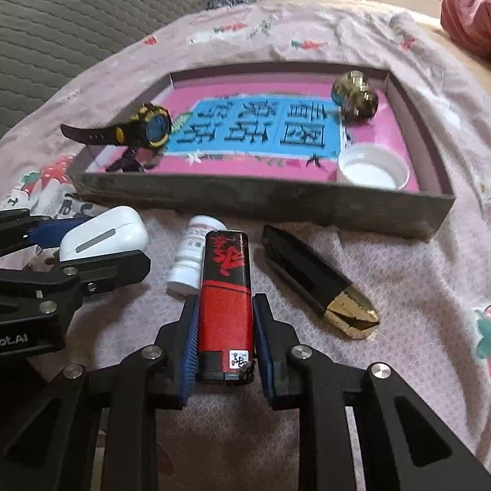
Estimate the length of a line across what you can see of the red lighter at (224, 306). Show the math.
Real size ≈ 2.3 cm
Edge pixels: (199, 306), (251, 307)
Apparent size = √((251 - 199)² + (307 - 306)²) = 52 px
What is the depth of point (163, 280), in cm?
16.3
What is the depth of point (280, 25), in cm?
47.3
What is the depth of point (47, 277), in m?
0.09
